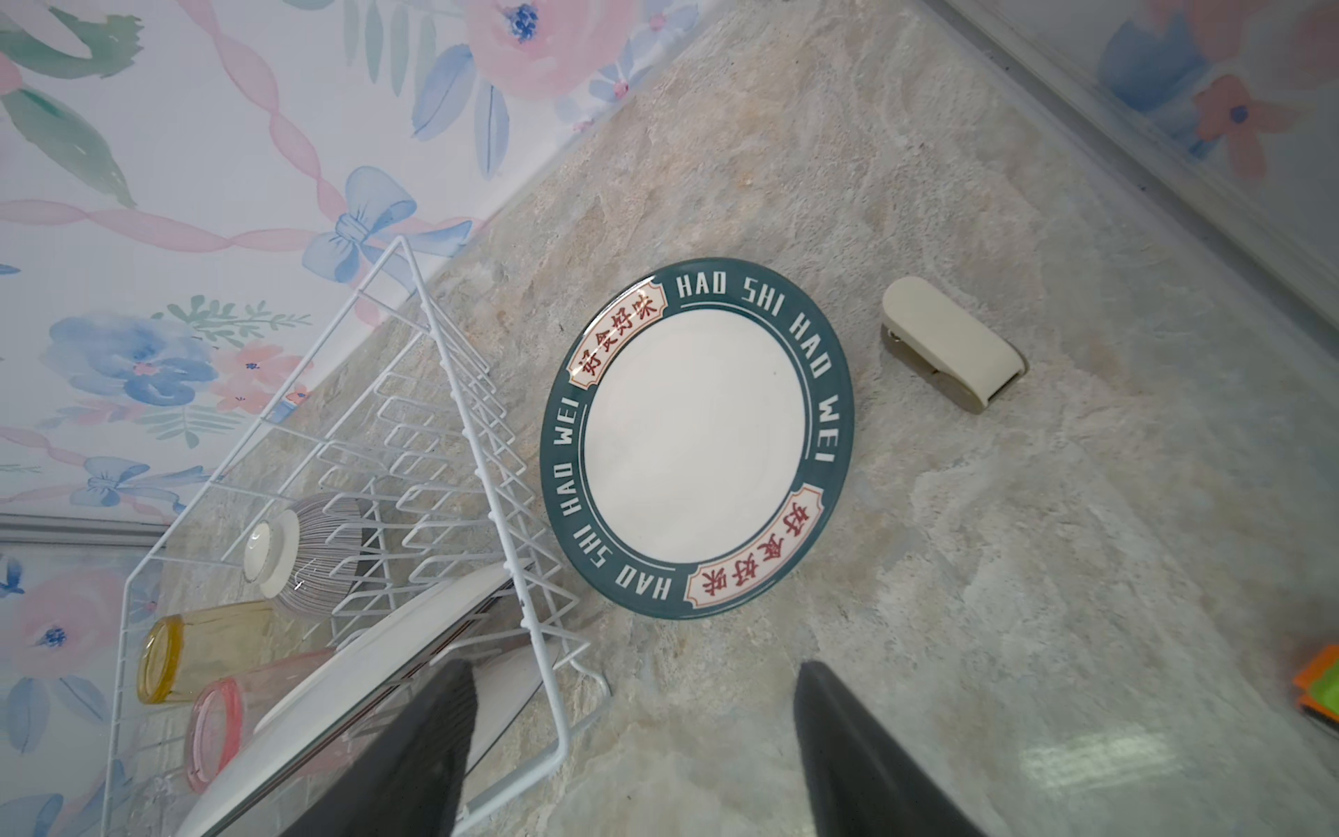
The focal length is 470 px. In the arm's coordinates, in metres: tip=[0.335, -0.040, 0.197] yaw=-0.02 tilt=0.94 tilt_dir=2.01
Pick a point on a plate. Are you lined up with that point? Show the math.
Plate: pixel (699, 413)
Spot straight below the gripper: (811, 629)
Offset right in the image: about -0.049 m
Offset up in the image: about 0.115 m
Image right, in the arm's axes = (cos(yaw), sin(yaw)) = (cos(-0.02), sin(-0.02)) = (1.000, -0.020)
Image up, in the arm's axes = (-sin(yaw), cos(yaw)) = (0.020, 1.000)
Move = offset right * image right + offset up * image up = -0.049 * (1.000, -0.020) + 0.115 * (0.020, 1.000) = (-0.047, 0.116) m
Target = tip + move = (0.335, -0.040) + (-0.047, 0.116) = (0.288, 0.076) m
Length of the move = sqrt((-0.047)^2 + 0.116^2) = 0.125 m
Lined up (within 0.02 m)? 0.125 >= 0.02, so no
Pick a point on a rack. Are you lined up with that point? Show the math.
Rack: pixel (420, 457)
Spot straight below the gripper: (811, 629)
Offset right in the image: about -0.327 m
Offset up in the image: about 0.129 m
Image right, in the arm's axes = (cos(yaw), sin(yaw)) = (cos(-0.02), sin(-0.02)) = (1.000, -0.020)
Image up, in the arm's axes = (-sin(yaw), cos(yaw)) = (0.020, 1.000)
Move = offset right * image right + offset up * image up = -0.327 * (1.000, -0.020) + 0.129 * (0.020, 1.000) = (-0.324, 0.136) m
Target = tip + move = (0.335, -0.040) + (-0.324, 0.136) = (0.011, 0.096) m
Length of the move = sqrt((-0.324)^2 + 0.136^2) = 0.351 m
Lined up (within 0.02 m)? 0.351 >= 0.02, so no
